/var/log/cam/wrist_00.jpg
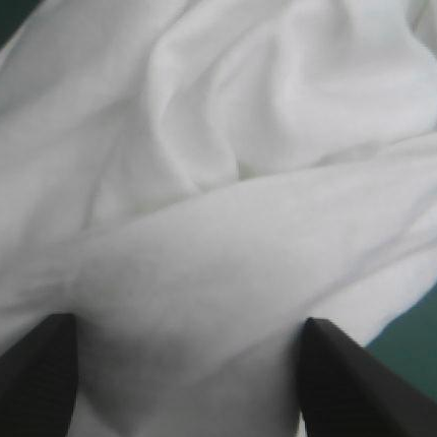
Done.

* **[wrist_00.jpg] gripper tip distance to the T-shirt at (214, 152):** 4.9 cm
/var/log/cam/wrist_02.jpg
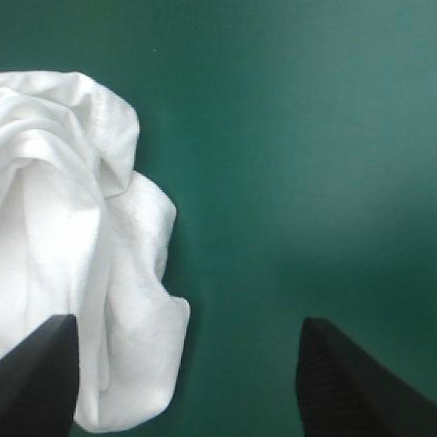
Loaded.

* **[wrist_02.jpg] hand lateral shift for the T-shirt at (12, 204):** left: 6.8 cm
